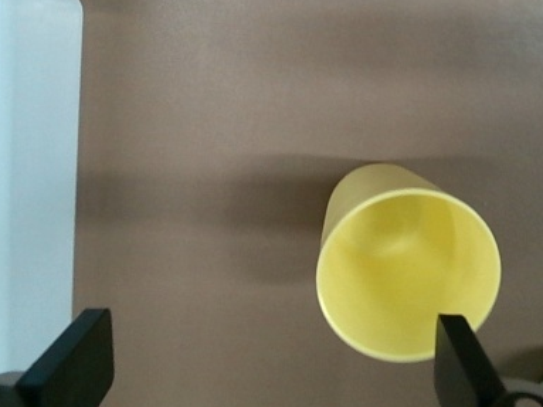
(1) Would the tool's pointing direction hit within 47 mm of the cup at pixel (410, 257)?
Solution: No.
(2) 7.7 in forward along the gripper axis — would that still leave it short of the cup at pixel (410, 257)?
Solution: No.
